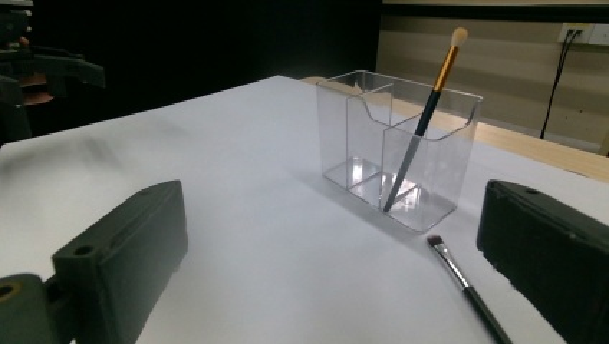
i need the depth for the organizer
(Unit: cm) around 26.4 cm
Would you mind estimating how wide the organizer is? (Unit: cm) around 13.0 cm
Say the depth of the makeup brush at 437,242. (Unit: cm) around 23.5 cm
